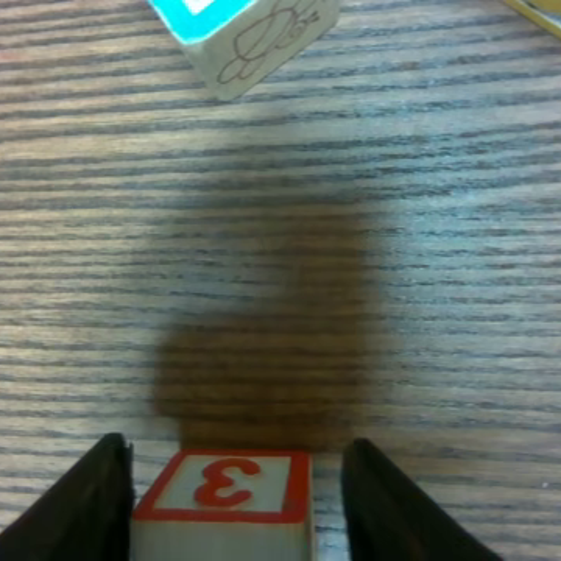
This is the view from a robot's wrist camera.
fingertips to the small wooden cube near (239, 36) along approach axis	0.8 in
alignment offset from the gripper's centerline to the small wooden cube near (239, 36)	left: 0.1 in; up: 2.9 in
